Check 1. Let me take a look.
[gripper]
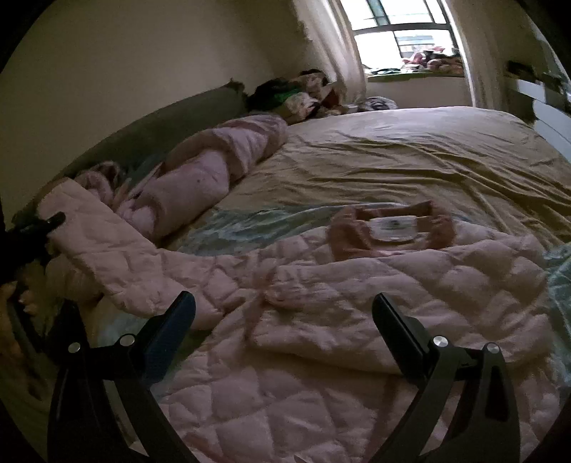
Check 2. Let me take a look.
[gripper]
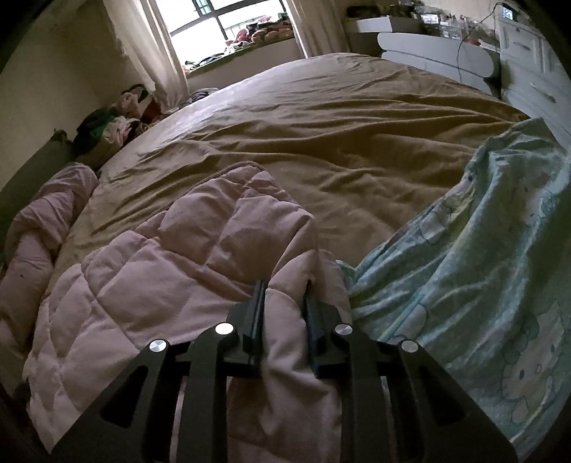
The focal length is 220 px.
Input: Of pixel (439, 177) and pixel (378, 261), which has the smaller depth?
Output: Pixel (378, 261).
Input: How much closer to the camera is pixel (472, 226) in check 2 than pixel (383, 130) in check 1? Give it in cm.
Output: 74.2 cm.
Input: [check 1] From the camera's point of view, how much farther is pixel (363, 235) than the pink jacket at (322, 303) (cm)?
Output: 9.3 cm.
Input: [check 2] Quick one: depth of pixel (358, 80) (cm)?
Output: 43.1 cm.
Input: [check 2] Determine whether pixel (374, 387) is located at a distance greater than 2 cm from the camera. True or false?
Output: True.
